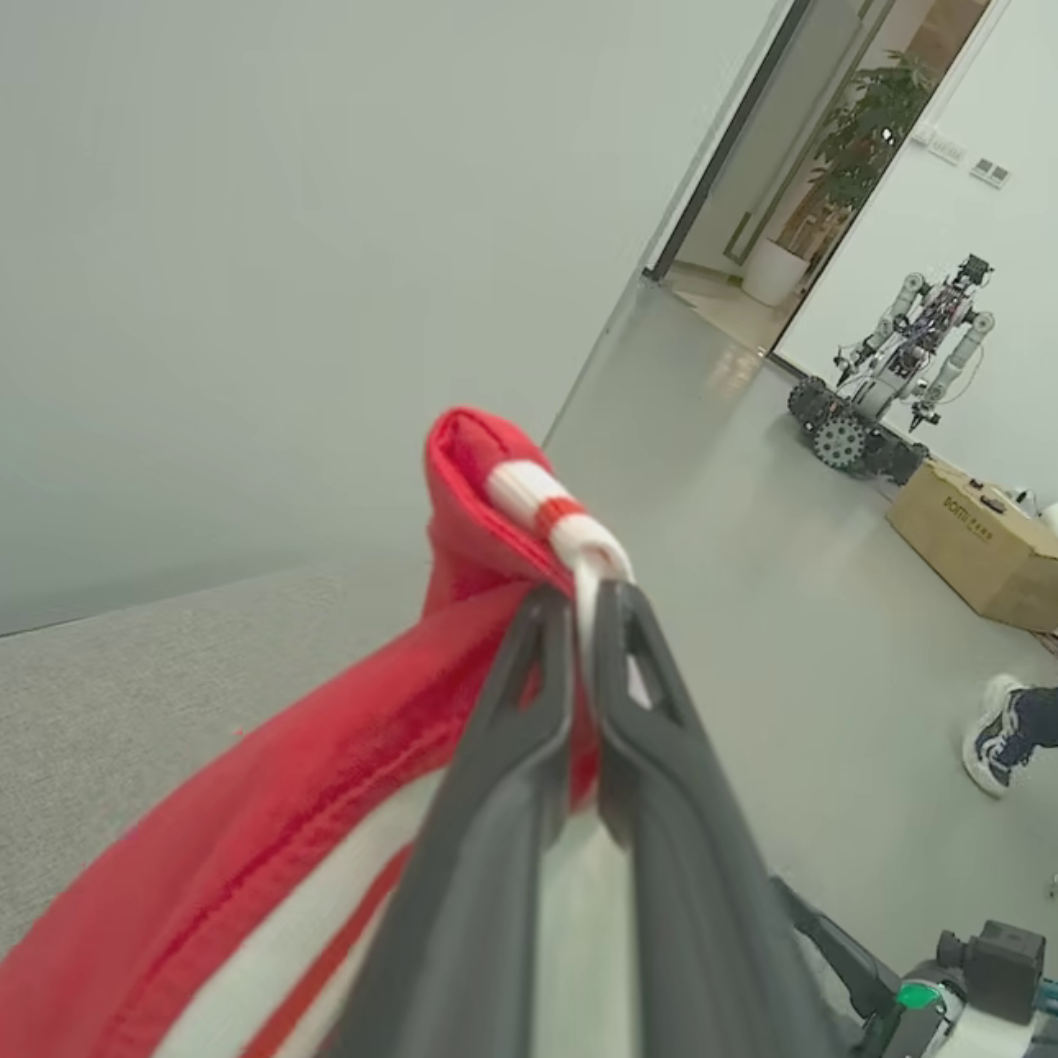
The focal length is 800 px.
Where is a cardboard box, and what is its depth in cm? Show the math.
Location: (998, 555)
Edge pixels: (956, 589), (1022, 512)
Size in pixels = √((1022 - 956)² + (589 - 512)²) = 101 px
Physical size ≈ 36.5 cm
Distance from the camera = focal length · physical size / size in pixels = 800 · 36.5 / 101 = 289.1 cm
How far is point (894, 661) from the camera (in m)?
2.347
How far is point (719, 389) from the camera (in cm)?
375.9
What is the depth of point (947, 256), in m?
3.706
